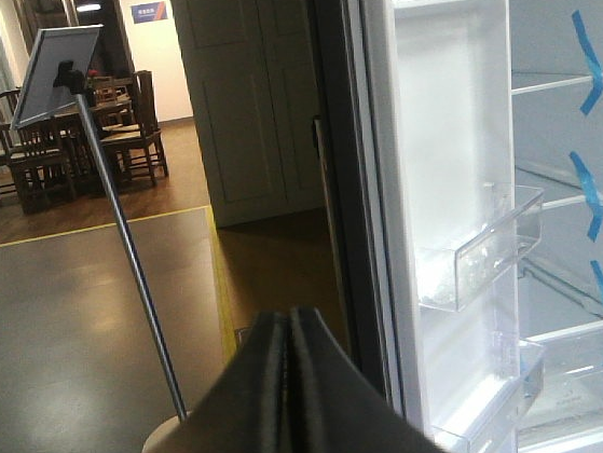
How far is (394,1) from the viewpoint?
594mm

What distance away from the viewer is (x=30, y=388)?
1955 mm

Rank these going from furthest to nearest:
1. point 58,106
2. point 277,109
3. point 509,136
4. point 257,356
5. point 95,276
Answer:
point 277,109 → point 95,276 → point 58,106 → point 509,136 → point 257,356

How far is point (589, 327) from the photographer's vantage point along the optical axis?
3.869ft

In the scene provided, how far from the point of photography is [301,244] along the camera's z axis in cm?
289.9

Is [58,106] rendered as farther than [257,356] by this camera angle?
Yes

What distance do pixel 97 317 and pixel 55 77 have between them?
1.557m

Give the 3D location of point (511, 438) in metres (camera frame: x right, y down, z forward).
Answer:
(0.386, 0.390, 1.035)

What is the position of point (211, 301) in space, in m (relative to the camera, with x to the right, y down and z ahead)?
(-0.403, 0.335, 2.411)

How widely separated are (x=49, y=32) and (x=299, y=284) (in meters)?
1.638

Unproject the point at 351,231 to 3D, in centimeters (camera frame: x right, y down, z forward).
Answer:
(6.1, 0.6, 68.3)

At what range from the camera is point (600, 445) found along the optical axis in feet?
4.059

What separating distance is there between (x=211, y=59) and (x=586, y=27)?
234.7 cm

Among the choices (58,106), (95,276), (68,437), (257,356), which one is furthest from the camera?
(95,276)

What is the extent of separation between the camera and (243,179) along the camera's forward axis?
3365 millimetres

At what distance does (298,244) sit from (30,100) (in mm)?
1951

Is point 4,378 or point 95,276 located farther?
point 95,276

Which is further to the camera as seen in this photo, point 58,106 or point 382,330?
point 58,106

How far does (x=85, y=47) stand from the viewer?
1188mm

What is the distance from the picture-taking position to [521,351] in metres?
1.031

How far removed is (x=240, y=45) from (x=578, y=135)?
2.303 metres

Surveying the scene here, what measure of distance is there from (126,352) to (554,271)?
5.025 ft

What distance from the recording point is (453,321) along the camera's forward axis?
0.832 metres
